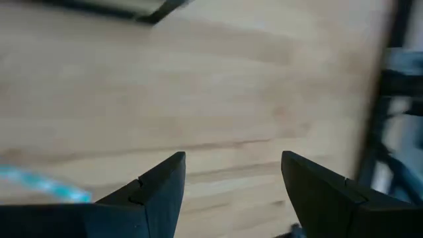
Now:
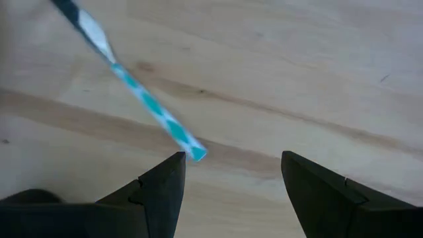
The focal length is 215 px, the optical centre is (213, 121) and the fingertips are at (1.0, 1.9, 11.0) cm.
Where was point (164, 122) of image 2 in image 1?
[46, 188]
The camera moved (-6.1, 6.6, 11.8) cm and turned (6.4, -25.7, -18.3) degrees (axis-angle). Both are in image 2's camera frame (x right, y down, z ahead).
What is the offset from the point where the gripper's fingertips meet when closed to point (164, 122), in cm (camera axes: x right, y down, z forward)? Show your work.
Match in image 1: (46, 188)
Lens distortion: small
Without the rotation = (46, 188) rotated by (-6.4, 25.7, 18.3) degrees = (151, 165)
Shift in y = 165 - 122 = 43 px
Pixels from centre = 165 - 121 = 44 px
Depth = (focal length × move down - pixels from centre × move ahead) / shift = (215 × 6.6 - 44 × 11.8) / 43 = (1419 - 519.2) / 43 = 899.8 / 43 = 20.9 cm
Right of the camera = (x - centre x) × depth / focal length = (164 - 213) × 20.9 / 215 = -4.8 cm
Down from the camera = (y - centre y) × depth / focal length = (122 - 121) × 20.9 / 215 = 0.1 cm
Offset = (right, down, depth) - fingertips = (-4.8, 0.1, 20.9) - (1.0, 1.9, 11.0) = (-5.8, -1.8, 9.9) cm
Between the fingers? no
